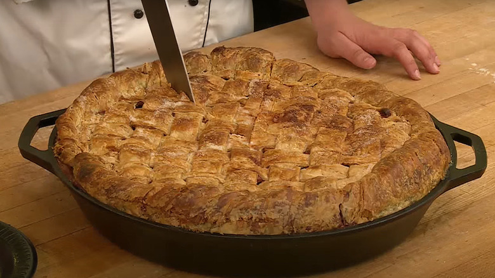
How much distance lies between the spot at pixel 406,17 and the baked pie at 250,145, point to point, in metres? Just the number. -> 0.610
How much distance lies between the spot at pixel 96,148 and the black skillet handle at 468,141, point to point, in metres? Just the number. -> 0.409
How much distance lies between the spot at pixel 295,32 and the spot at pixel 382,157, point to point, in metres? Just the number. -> 0.540
